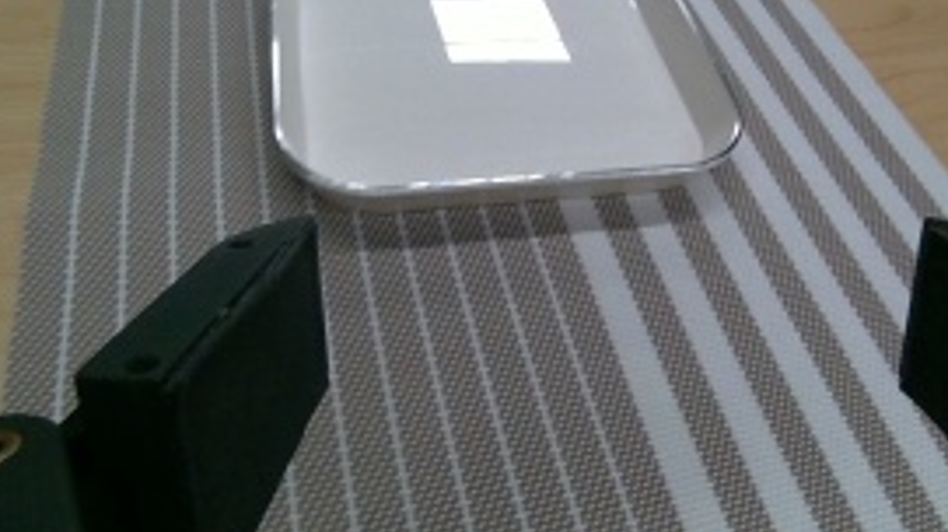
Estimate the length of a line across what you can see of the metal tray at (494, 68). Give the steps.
Real size ≈ 15.9 cm
Edge pixels: (274, 57), (715, 57)
Apparent size = 715 - 274 = 441 px
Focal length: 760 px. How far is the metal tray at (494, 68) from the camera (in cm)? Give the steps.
Distance from the camera = focal length · real size / apparent size = 760 · 15.9 / 441 = 27.4 cm
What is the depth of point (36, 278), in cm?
19.9
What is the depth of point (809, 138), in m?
0.281
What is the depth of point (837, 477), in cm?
19.8
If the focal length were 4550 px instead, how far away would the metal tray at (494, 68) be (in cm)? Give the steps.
Distance from the camera = focal length · real size / apparent size = 4550 · 15.9 / 441 = 164.0 cm
